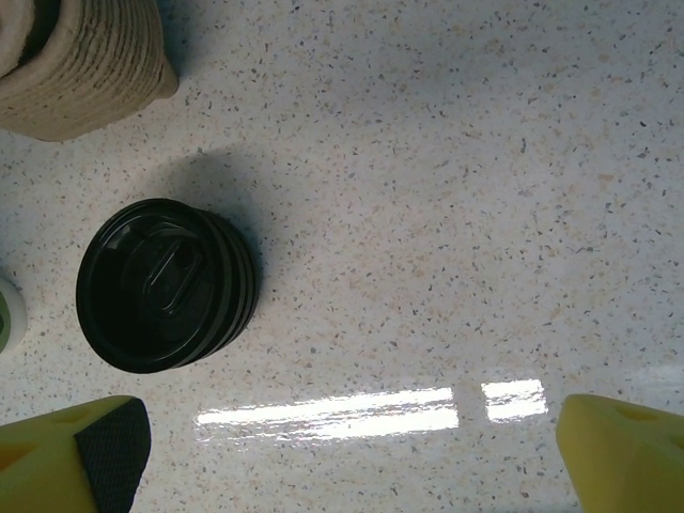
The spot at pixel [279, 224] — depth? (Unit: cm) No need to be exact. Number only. 26
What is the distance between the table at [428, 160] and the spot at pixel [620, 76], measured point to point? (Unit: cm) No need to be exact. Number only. 11
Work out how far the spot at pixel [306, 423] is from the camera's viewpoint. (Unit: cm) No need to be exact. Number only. 27
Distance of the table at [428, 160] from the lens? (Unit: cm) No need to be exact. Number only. 24
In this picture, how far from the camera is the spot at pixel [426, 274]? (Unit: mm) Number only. 242
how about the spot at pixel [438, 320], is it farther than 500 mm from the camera no
